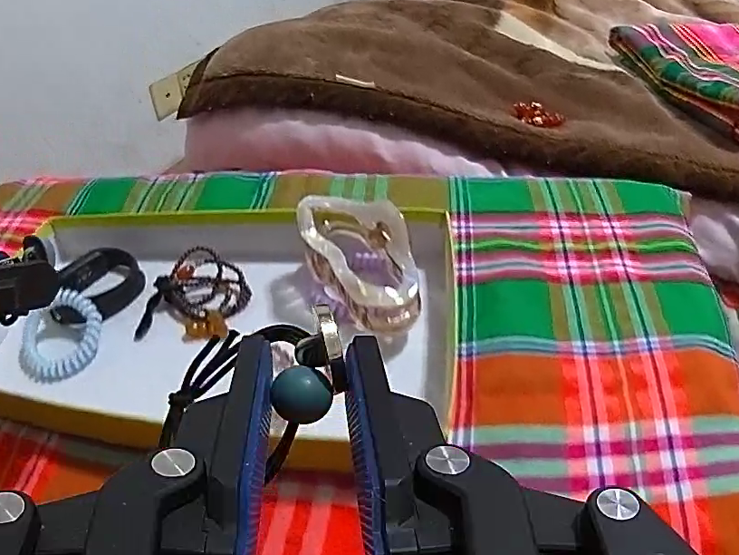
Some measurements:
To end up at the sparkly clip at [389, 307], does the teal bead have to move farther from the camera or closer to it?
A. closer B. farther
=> B
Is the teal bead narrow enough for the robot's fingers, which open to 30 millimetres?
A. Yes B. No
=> A
